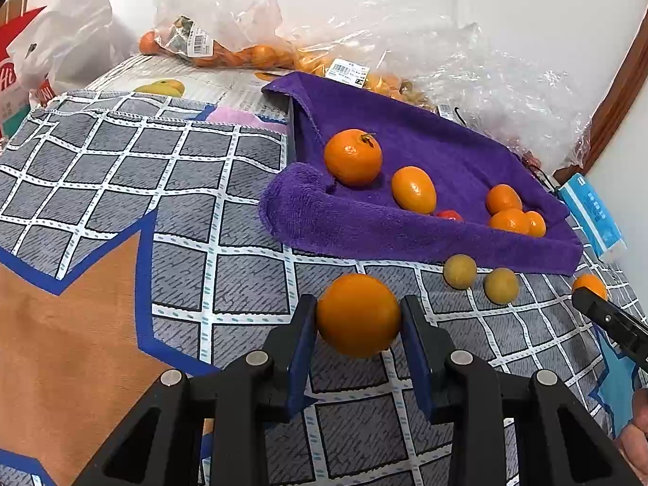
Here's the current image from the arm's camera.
(1) If the arm must approach the small yellow-green fruit located at (461, 266) from the side without crossing over the orange located at (356, 311) in the image, should it come from the left or right?
Solution: right
(2) Moving the small yellow-green fruit located at (461, 266) the least distance sideways to touch a side border, which border, left or right, would it touch?
Solution: right
(3) If you set aside whichever of the small yellow-green fruit located at (461, 266) and the orange located at (356, 311) is farther from the camera, is the orange located at (356, 311) what remains?
Solution: yes
(4) In a depth map from this camera where larger values mean farther, would the small yellow-green fruit located at (461, 266) have a larger value than the orange located at (356, 311)?
Solution: yes
